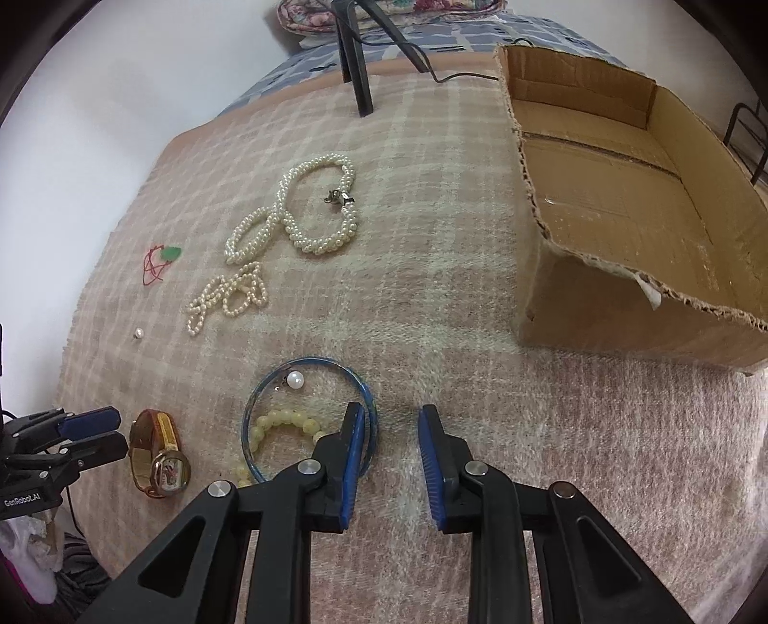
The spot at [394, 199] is 0.000 m above the bed.
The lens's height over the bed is 0.124 m.
